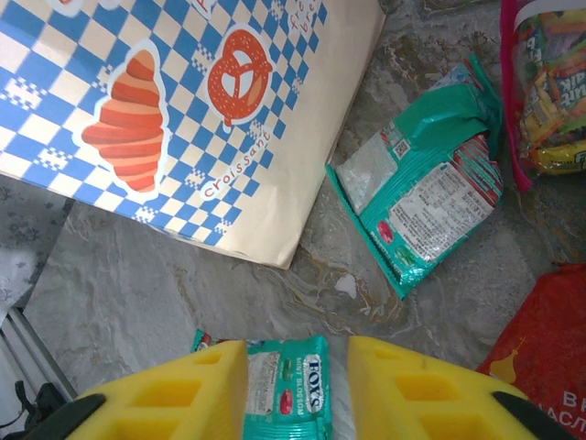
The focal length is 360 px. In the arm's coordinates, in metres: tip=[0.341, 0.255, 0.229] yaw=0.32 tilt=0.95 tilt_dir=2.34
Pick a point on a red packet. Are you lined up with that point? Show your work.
Red packet: at (549, 340)
Where the gripper would land, going straight down: (446, 356)
Offset right in the picture: about 0.064 m
Offset up in the picture: about 0.007 m
Picture right, in the arm's axes = (cos(yaw), sin(yaw)) = (cos(0.32), sin(0.32)) = (0.949, 0.315)
Picture up, in the arm's axes = (-sin(yaw), cos(yaw)) = (-0.315, 0.949)
Move = offset right * picture right + offset up * picture up = 0.064 * (0.949, 0.315) + 0.007 * (-0.315, 0.949) = (0.059, 0.027) m
New position = tip + move = (0.341, 0.255) + (0.059, 0.027) = (0.400, 0.282) m
Length of the move = sqrt(0.059^2 + 0.027^2) = 0.065 m
Lined up (within 0.02 m)? 0.065 >= 0.02, so no
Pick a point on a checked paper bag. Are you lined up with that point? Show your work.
Checked paper bag: at (184, 92)
Where the gripper would land, going straight down: (446, 356)
Offset right in the picture: about -0.074 m
Offset up in the picture: about 0.131 m
Picture right, in the arm's axes = (cos(yaw), sin(yaw)) = (cos(0.32), sin(0.32)) = (0.949, 0.315)
Picture up, in the arm's axes = (-sin(yaw), cos(yaw)) = (-0.315, 0.949)
Move = offset right * picture right + offset up * picture up = -0.074 * (0.949, 0.315) + 0.131 * (-0.315, 0.949) = (-0.111, 0.101) m
New position = tip + move = (0.341, 0.255) + (-0.111, 0.101) = (0.230, 0.356) m
Length of the move = sqrt((-0.111)^2 + 0.101^2) = 0.150 m
Lined up (within 0.02 m)? 0.150 >= 0.02, so no
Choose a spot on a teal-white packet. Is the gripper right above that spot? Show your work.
Teal-white packet: at (288, 390)
Where the gripper would land, going straight down: (446, 356)
Offset right in the picture: about -0.114 m
Offset up in the picture: about -0.021 m
Picture right, in the arm's axes = (cos(yaw), sin(yaw)) = (cos(0.32), sin(0.32)) = (0.949, 0.315)
Picture up, in the arm's axes = (-sin(yaw), cos(yaw)) = (-0.315, 0.949)
Move = offset right * picture right + offset up * picture up = -0.114 * (0.949, 0.315) + (-0.021) * (-0.315, 0.949) = (-0.102, -0.056) m
New position = tip + move = (0.341, 0.255) + (-0.102, -0.056) = (0.239, 0.199) m
Length of the move = sqrt((-0.102)^2 + (-0.056)^2) = 0.116 m
Lined up (within 0.02 m)? 0.116 >= 0.02, so no
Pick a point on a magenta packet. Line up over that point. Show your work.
Magenta packet: at (540, 92)
Where the gripper would land, going straight down: (446, 356)
Offset right in the picture: about 0.094 m
Offset up in the picture: about 0.159 m
Picture right, in the arm's axes = (cos(yaw), sin(yaw)) = (cos(0.32), sin(0.32)) = (0.949, 0.315)
Picture up, in the arm's axes = (-sin(yaw), cos(yaw)) = (-0.315, 0.949)
Move = offset right * picture right + offset up * picture up = 0.094 * (0.949, 0.315) + 0.159 * (-0.315, 0.949) = (0.039, 0.181) m
New position = tip + move = (0.341, 0.255) + (0.039, 0.181) = (0.380, 0.436) m
Length of the move = sqrt(0.039^2 + 0.181^2) = 0.185 m
Lined up already (within 0.02 m)? 0.185 >= 0.02, so no
